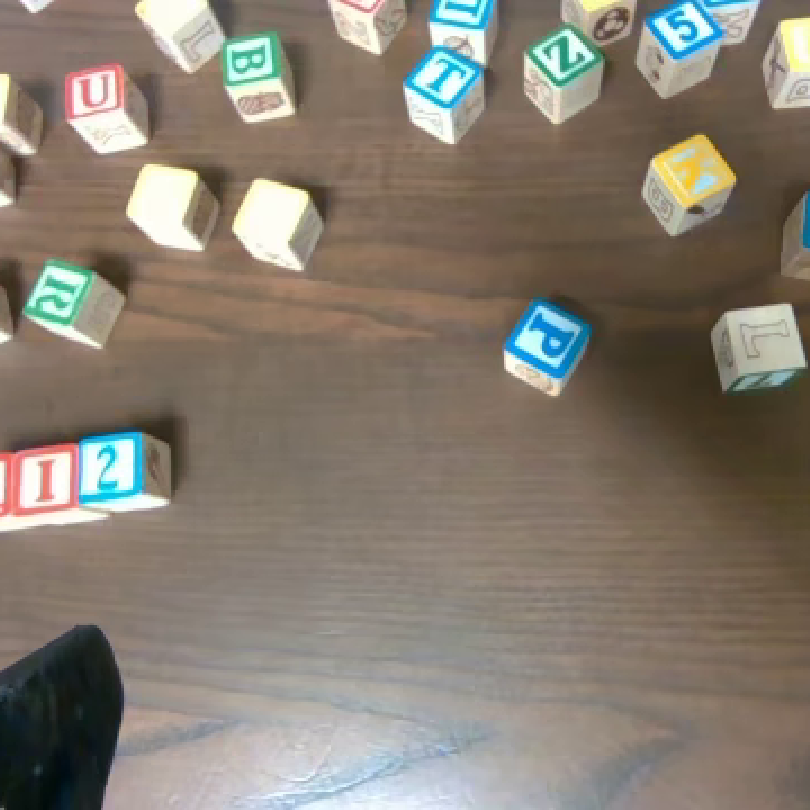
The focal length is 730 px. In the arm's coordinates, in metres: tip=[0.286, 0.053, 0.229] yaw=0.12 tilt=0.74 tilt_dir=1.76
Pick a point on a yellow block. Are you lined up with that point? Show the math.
Yellow block: pixel (696, 172)
Where the gripper would land if lowered straight down: (501, 646)
Offset right in the picture ~ 0.094 m
Offset up in the picture ~ 0.212 m
Picture right, in the arm's axes = (cos(yaw), sin(yaw)) = (cos(0.12), sin(0.12)) = (0.993, 0.120)
Picture up, in the arm's axes = (-sin(yaw), cos(yaw)) = (-0.120, 0.993)
Move = offset right * picture right + offset up * picture up = 0.094 * (0.993, 0.120) + 0.212 * (-0.120, 0.993) = (0.068, 0.222) m
New position = tip + move = (0.286, 0.053) + (0.068, 0.222) = (0.354, 0.275) m
Length of the move = sqrt(0.068**2 + 0.222**2) = 0.232 m
Lined up (within 0.02 m)? 0.232 >= 0.02, so no
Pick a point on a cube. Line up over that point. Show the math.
Cube: pixel (547, 345)
Where the gripper would land if lowered straight down: (501, 646)
Offset right in the picture ~ 0.022 m
Offset up in the picture ~ 0.127 m
Picture right, in the arm's axes = (cos(yaw), sin(yaw)) = (cos(0.12), sin(0.12)) = (0.993, 0.120)
Picture up, in the arm's axes = (-sin(yaw), cos(yaw)) = (-0.120, 0.993)
Move = offset right * picture right + offset up * picture up = 0.022 * (0.993, 0.120) + 0.127 * (-0.120, 0.993) = (0.007, 0.129) m
New position = tip + move = (0.286, 0.053) + (0.007, 0.129) = (0.293, 0.182) m
Length of the move = sqrt(0.007**2 + 0.129**2) = 0.129 m
Lined up already (within 0.02 m)? 0.129 >= 0.02, so no
